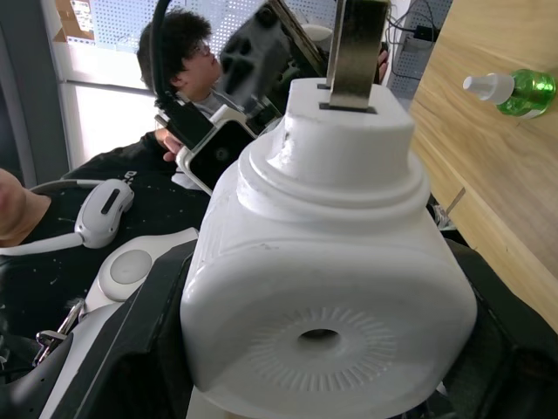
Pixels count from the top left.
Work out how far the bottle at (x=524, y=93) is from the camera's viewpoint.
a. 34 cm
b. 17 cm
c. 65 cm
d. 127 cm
a
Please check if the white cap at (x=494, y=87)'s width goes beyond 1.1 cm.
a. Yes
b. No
a
